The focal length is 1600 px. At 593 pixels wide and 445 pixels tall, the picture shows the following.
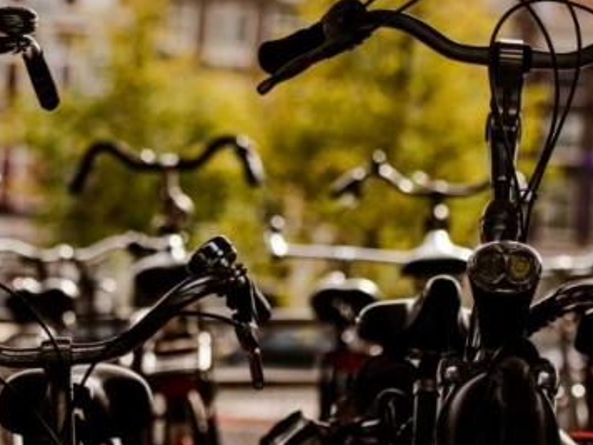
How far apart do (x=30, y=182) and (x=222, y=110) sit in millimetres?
8506

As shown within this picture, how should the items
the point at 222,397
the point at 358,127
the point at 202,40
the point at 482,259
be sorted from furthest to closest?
the point at 202,40 → the point at 358,127 → the point at 222,397 → the point at 482,259

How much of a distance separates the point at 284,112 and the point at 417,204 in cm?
466

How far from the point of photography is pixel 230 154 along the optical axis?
92.0ft

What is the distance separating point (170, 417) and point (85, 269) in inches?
93.4

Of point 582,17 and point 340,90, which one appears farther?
point 582,17

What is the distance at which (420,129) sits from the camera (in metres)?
22.0

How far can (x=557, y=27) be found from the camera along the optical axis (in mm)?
38937

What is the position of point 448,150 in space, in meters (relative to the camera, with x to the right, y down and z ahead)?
(2.09, -0.99, 22.04)

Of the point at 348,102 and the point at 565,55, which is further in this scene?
the point at 348,102

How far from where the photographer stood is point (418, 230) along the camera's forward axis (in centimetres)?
2064

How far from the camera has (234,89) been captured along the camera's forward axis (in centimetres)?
3083

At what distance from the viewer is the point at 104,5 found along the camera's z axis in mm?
36569

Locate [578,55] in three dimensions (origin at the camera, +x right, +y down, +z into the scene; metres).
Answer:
(0.44, -0.26, 2.50)

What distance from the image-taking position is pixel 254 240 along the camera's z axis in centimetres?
2533

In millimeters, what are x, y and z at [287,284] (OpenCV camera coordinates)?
(-136, 905, 23571)

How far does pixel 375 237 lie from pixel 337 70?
8.60 ft

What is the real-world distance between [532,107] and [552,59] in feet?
73.6

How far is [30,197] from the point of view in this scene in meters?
36.8

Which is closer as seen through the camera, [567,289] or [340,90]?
[567,289]

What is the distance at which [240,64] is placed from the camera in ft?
120

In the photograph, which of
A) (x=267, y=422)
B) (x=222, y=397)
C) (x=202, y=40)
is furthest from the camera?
(x=202, y=40)

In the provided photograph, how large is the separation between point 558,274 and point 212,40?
100 feet
